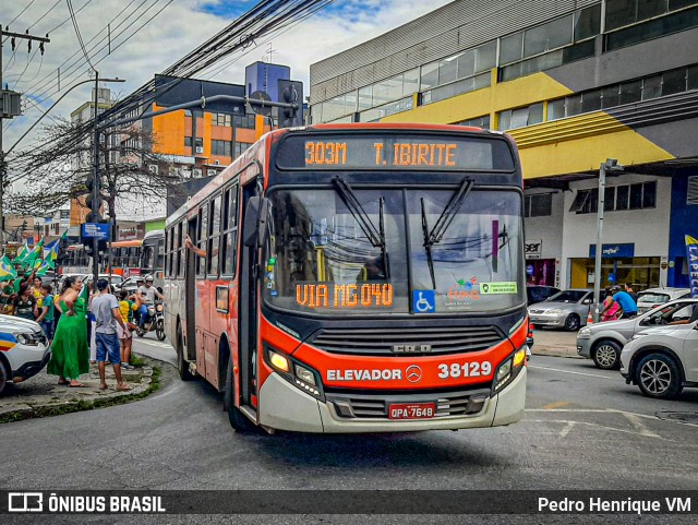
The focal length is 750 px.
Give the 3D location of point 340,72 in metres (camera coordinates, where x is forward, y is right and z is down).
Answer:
(46.56, -0.51, -11.73)

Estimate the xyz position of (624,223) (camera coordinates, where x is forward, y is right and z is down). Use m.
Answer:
(31.61, 11.56, -1.65)

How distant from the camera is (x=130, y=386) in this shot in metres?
12.2

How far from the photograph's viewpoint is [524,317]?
698 centimetres

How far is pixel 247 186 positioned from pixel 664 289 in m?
20.0

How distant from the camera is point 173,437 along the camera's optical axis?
8.34 metres

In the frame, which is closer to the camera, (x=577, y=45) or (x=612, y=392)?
(x=612, y=392)

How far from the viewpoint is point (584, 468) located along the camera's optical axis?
6.85 metres

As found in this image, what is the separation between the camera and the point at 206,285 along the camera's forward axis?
990 cm

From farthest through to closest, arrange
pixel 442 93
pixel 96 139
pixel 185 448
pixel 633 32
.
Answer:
pixel 442 93
pixel 633 32
pixel 96 139
pixel 185 448

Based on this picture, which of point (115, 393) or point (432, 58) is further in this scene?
point (432, 58)

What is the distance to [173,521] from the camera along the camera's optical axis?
5309mm

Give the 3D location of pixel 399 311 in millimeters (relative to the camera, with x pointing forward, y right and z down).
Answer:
(6496, 437, 423)

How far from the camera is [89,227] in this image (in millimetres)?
20156

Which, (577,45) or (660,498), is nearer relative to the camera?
(660,498)

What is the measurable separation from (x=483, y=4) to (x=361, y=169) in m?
32.1

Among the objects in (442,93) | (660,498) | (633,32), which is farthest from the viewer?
(442,93)

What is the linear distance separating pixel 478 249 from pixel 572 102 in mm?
26996

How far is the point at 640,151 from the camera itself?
93.7 ft

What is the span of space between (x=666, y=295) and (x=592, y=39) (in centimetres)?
1214

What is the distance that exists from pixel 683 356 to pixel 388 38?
34.4 m

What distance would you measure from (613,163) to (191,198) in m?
16.3

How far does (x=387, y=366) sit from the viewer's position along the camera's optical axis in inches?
251
